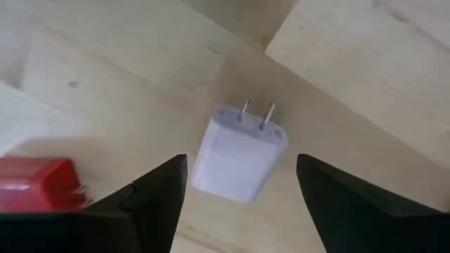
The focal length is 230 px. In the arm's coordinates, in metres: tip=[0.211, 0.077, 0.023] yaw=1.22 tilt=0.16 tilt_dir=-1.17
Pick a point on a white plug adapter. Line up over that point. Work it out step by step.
White plug adapter: pixel (239, 152)
Going straight down, the gripper lands at: (246, 163)
Gap right in the image ≈ -0.003 m
Gap up in the image ≈ 0.008 m
Image right, in the arm's axes = (cos(yaw), sin(yaw)) = (cos(1.22), sin(1.22)) = (0.344, 0.939)
Image up, in the arm's axes = (-sin(yaw), cos(yaw)) = (-0.939, 0.344)
Move = gap right × image right + gap up × image up = -0.003 × (0.344, 0.939) + 0.008 × (-0.939, 0.344) = (-0.009, 0.000) m
New position = tip + move = (0.211, 0.077) + (-0.009, 0.000) = (0.202, 0.077) m
Length of the move = √((-0.009)² + 0.000²) = 0.009 m
Lined up before the move (within 0.02 m)? 0.009 < 0.02, so yes
